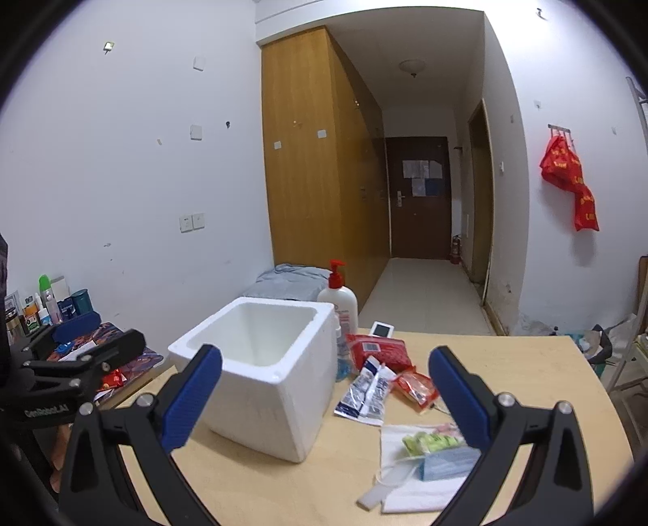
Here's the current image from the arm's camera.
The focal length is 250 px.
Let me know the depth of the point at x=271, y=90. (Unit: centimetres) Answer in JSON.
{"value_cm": 152.7}
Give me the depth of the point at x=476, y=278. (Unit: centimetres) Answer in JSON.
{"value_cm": 264.6}
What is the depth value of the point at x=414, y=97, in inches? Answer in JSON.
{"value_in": 108.8}
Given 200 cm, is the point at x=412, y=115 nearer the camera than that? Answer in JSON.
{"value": false}
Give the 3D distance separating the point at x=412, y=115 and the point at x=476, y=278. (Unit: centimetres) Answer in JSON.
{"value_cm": 275.7}
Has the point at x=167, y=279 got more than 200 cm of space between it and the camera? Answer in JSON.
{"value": false}
